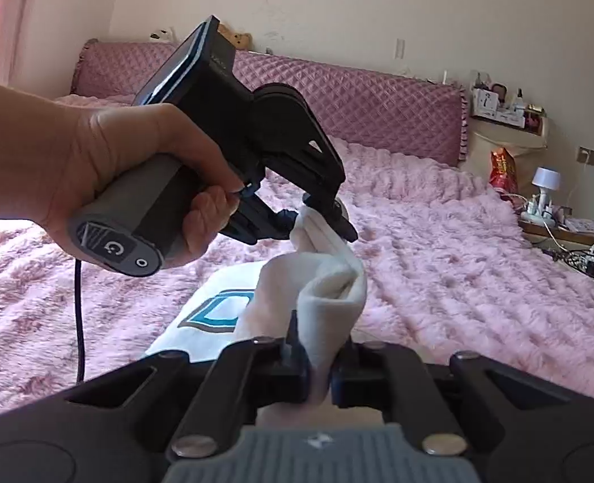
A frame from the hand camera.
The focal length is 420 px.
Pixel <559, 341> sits 18.7 inches from the camera.
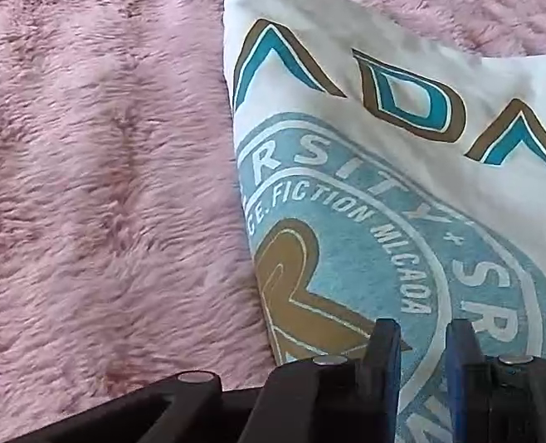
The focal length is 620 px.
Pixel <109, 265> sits 9.4 inches from the camera.
